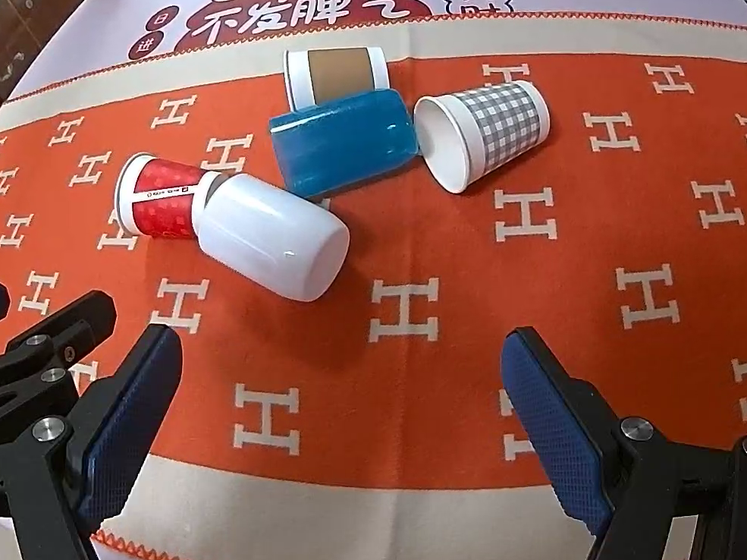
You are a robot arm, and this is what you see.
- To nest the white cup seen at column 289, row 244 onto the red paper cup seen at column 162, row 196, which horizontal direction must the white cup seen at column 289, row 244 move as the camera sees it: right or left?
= left
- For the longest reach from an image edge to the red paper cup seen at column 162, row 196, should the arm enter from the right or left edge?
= right
